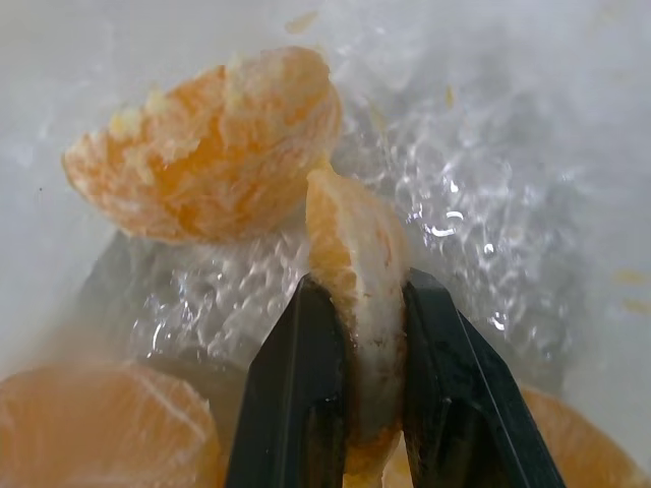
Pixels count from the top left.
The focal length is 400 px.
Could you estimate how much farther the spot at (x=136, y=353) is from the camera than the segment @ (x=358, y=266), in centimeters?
Close to 4.7 cm.
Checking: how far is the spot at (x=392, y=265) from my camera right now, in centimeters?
The spot at (x=392, y=265) sits about 7.5 cm away.
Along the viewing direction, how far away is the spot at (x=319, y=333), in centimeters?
The spot at (x=319, y=333) sits about 6.5 cm away.
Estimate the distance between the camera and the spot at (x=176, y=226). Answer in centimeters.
Somewhere near 8.7 cm.
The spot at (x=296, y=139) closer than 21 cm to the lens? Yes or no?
yes
